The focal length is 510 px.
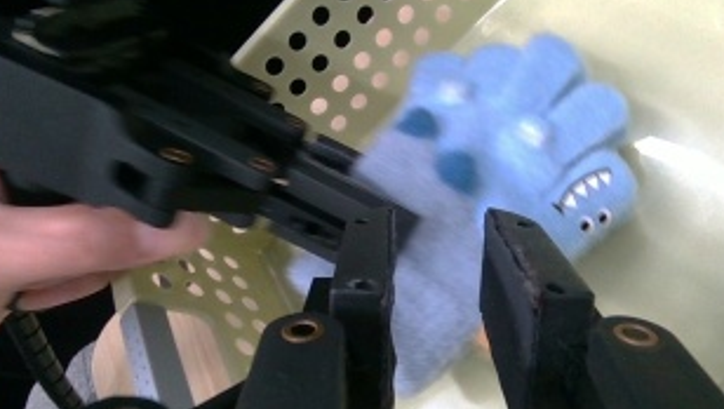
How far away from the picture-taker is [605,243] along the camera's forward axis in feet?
0.61

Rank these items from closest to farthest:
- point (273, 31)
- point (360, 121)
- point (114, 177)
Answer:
point (114, 177)
point (273, 31)
point (360, 121)

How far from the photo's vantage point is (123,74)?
0.476 feet

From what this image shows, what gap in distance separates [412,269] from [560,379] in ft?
0.29

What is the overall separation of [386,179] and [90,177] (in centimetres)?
7.9

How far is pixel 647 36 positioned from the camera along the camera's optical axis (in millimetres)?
209

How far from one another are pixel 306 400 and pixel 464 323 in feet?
0.34

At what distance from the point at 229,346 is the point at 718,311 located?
0.18 m

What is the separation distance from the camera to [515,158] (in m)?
0.17

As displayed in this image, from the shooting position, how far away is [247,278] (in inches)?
10.36

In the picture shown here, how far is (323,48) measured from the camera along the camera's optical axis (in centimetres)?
23.4

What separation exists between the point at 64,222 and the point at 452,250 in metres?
0.11

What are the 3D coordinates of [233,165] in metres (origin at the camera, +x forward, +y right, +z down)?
(0.136, -0.033, -0.010)

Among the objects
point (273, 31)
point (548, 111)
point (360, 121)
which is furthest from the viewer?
point (360, 121)

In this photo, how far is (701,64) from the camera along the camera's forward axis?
19.1cm

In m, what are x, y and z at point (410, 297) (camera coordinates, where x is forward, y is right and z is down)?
(0.155, 0.015, 0.028)

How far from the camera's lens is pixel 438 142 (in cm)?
16.5

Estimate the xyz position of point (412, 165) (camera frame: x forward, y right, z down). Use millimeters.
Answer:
(157, 16, -12)

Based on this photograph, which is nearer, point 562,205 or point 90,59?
point 90,59

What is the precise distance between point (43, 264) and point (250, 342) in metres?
0.10

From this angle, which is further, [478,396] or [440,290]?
[478,396]

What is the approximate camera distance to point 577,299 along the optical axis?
65mm

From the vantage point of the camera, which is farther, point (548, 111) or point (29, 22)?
point (548, 111)
